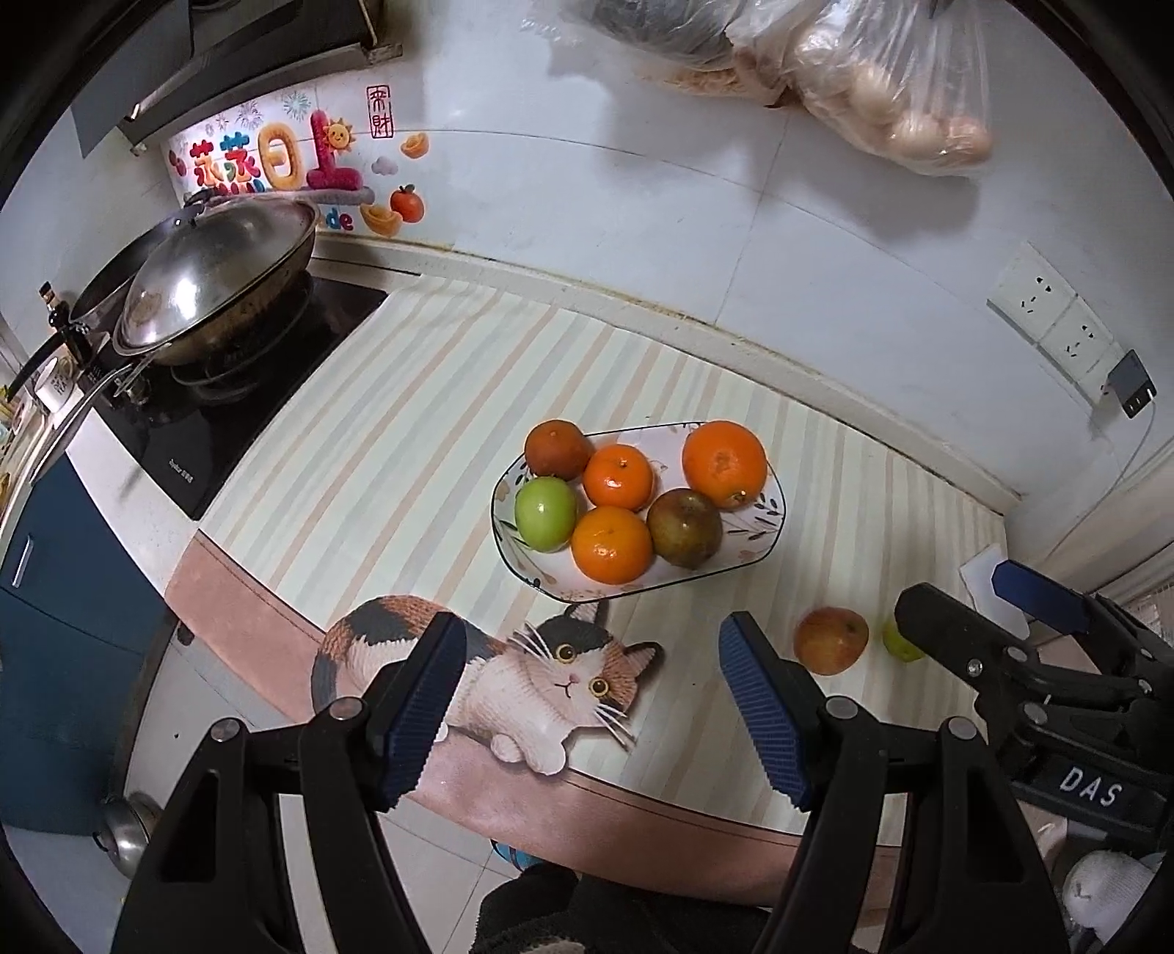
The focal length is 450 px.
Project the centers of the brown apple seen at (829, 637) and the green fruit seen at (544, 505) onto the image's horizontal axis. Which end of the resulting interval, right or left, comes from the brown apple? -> Right.
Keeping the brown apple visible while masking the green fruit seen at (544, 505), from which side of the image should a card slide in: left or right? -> Left.
